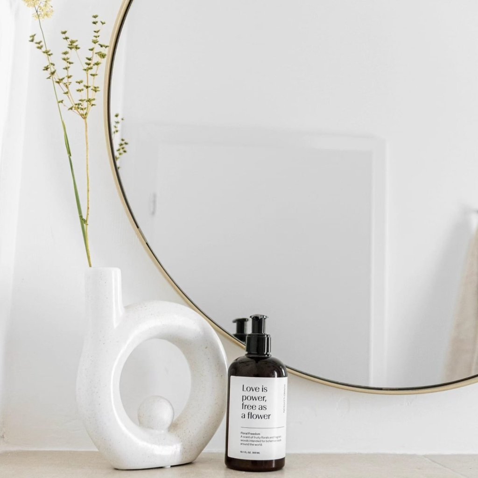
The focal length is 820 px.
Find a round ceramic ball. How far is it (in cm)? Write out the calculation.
Pixel: (156, 413)
Opposite edges: (137, 411), (174, 416)
Apparent size = √((174 - 137)² + (416 - 411)²) = 37 px
Real size ≈ 4.0 cm
Depth = focal length × real size / apparent size = 820 × 4.0 / 37 = 88.6 cm
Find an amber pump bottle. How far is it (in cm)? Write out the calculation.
Pixel: (256, 406)
Opposite edges: (255, 471), (257, 314)
Apparent size = √((257 - 255)² + (471 - 314)²) = 157 px
Real size ≈ 16.7 cm
Depth = focal length × real size / apparent size = 820 × 16.7 / 157 = 87.2 cm
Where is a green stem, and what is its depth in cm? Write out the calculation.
Pixel: (67, 149)
Opposite edges: (37, 9), (90, 265)
Apparent size = √((90 - 37)² + (265 - 9)²) = 261 px
Real size ≈ 30.0 cm
Depth = focal length × real size / apparent size = 820 × 30.0 / 261 = 94.3 cm
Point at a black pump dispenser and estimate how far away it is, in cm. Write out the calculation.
Pixel: (258, 337)
Opposite edges: (257, 354), (258, 313)
Apparent size = √((258 - 257)² + (354 - 313)²) = 41 px
Real size ≈ 4.5 cm
Depth = focal length × real size / apparent size = 820 × 4.5 / 41 = 90.0 cm
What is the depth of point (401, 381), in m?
1.005
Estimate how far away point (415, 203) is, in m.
1.030
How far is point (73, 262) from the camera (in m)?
1.015
